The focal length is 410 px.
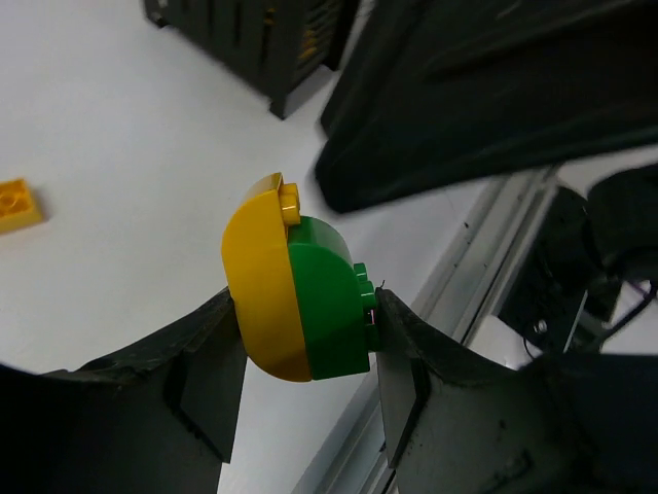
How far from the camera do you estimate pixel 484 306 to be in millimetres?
412

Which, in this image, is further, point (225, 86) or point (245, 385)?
point (225, 86)

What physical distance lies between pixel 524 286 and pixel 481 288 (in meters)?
0.041

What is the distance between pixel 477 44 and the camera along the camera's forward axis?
77 mm

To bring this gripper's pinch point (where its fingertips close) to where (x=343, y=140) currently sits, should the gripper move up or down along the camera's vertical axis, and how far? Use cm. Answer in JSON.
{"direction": "up", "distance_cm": 4.0}

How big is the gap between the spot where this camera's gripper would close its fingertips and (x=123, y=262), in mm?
246

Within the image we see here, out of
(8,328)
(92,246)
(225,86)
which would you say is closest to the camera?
(8,328)

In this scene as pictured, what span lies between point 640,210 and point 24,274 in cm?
48.1

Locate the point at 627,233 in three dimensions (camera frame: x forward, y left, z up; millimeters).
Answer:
(311, -233, 14)

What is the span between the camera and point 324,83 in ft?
1.495

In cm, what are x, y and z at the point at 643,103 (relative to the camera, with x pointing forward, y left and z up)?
(7.5, -5.9, 2.8)

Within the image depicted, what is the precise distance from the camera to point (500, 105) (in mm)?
81

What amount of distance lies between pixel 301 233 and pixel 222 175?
0.286 metres

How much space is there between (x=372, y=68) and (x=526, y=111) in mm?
32

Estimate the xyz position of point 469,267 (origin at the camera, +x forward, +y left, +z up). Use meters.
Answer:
(0.428, -0.149, -0.017)

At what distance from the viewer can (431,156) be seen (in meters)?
0.086

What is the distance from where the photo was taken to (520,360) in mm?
382

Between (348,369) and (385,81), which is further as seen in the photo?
(348,369)

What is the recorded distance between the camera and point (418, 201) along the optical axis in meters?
0.427

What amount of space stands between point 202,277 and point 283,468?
166mm

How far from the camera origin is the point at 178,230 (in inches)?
13.93

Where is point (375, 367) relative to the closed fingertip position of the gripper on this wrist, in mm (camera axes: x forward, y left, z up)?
(205, -47, -86)

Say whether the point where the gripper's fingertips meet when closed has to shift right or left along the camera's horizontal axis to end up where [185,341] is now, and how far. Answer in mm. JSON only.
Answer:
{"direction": "left", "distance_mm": 26}

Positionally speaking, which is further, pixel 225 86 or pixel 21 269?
pixel 225 86

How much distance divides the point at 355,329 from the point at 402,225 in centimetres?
29.6

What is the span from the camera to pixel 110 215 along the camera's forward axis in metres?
0.344

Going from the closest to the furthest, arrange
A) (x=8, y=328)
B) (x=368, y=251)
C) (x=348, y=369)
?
1. (x=348, y=369)
2. (x=8, y=328)
3. (x=368, y=251)
